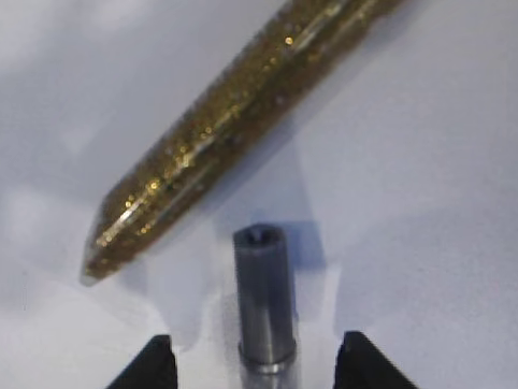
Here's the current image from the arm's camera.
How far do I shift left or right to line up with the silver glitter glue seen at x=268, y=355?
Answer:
0.3 centimetres right
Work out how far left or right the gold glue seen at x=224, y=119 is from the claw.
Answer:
0.5 centimetres left
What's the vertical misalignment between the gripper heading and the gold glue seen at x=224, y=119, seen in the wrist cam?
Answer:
5.4 centimetres up
